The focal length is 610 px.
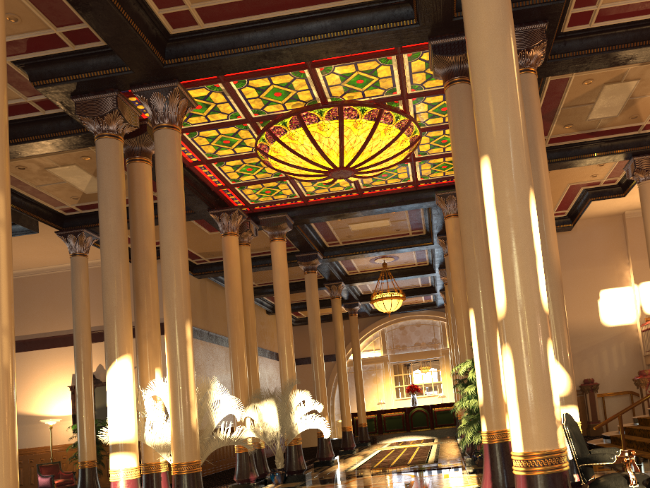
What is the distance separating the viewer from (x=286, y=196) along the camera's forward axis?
13963mm

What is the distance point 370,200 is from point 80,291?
660cm

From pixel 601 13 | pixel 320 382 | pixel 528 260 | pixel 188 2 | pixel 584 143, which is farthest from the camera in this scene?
pixel 320 382

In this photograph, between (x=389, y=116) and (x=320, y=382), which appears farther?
(x=320, y=382)

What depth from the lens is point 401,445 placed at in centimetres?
2116

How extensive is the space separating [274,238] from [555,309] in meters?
8.01

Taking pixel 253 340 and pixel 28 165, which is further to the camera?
pixel 253 340

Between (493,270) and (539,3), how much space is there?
15.9ft

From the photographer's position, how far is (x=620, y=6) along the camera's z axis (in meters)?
8.33

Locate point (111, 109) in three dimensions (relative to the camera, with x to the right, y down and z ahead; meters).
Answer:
(-2.83, -1.72, 8.87)

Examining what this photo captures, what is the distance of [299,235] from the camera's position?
15.8 metres

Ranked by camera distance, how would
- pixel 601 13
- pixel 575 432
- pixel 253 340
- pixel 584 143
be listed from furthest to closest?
pixel 253 340, pixel 584 143, pixel 601 13, pixel 575 432

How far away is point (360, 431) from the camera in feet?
78.1

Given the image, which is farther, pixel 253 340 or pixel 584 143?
pixel 253 340

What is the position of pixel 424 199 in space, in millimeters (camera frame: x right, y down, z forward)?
(2250, -997, 14123)

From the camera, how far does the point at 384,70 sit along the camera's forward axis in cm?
942

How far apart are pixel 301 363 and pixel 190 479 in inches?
884

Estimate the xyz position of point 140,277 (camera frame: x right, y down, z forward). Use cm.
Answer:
(-266, 51, 923)

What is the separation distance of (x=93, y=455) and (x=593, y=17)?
12.1 meters

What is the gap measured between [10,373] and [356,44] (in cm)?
563

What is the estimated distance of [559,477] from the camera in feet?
12.0

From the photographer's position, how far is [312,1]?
7.93 metres

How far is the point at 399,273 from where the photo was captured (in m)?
21.5
